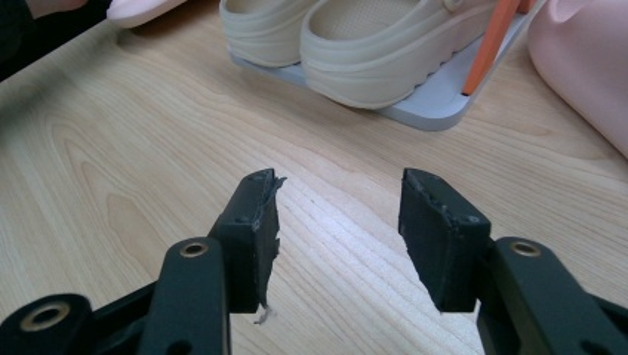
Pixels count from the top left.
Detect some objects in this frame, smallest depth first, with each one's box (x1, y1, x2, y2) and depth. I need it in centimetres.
1. pink shoe: [529, 0, 628, 157], 19.4 cm
2. gray shoe rack: [231, 13, 527, 132], 22.4 cm

